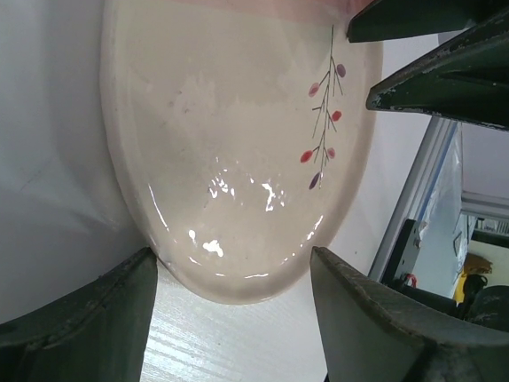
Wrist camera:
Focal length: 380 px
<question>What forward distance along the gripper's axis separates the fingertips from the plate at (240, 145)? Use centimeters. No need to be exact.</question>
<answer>5</answer>
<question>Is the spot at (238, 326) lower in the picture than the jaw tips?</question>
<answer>yes</answer>
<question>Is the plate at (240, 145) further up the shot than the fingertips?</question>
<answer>yes</answer>
